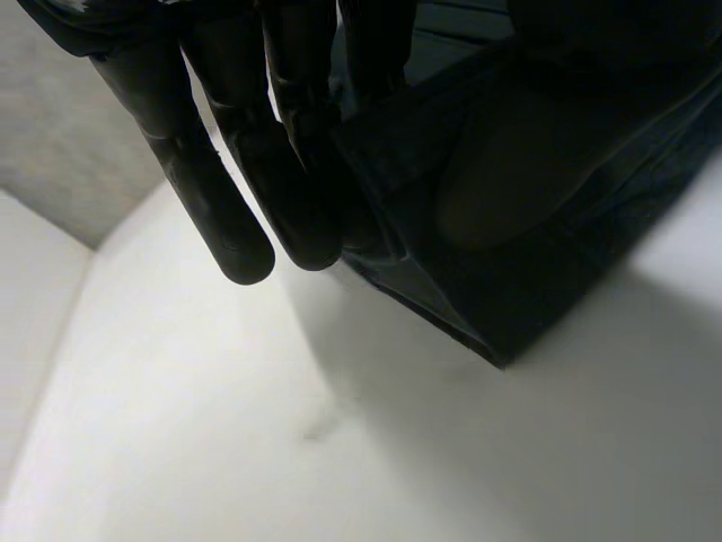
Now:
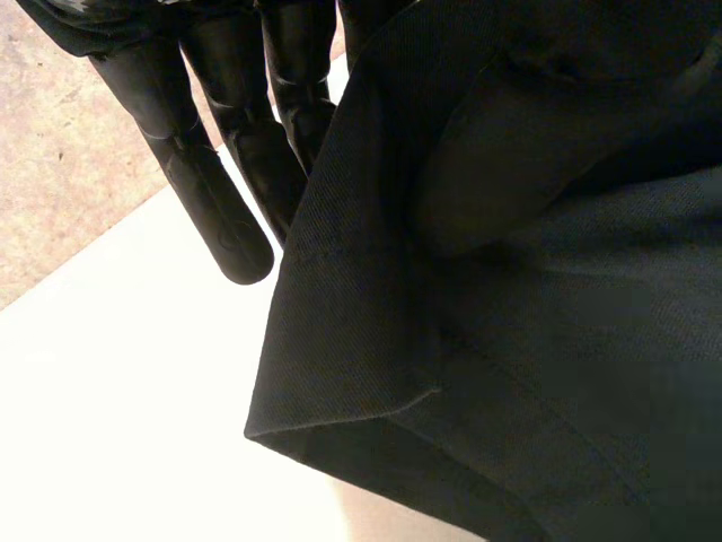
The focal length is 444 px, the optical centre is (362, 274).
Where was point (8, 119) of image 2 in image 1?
out of view
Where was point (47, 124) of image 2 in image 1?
out of view
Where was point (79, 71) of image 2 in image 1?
out of view
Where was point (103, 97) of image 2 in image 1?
out of view
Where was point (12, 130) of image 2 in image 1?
out of view
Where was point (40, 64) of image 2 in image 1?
out of view
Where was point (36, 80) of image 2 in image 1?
out of view
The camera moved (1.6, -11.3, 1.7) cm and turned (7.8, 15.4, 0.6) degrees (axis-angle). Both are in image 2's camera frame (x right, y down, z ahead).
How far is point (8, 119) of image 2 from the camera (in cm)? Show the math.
Same point in image 1: out of view, so can't triangulate
Estimated depth ≈ 48.1 cm
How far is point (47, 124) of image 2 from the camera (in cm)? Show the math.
Same point in image 1: out of view, so can't triangulate
Estimated depth ≈ 50.0 cm
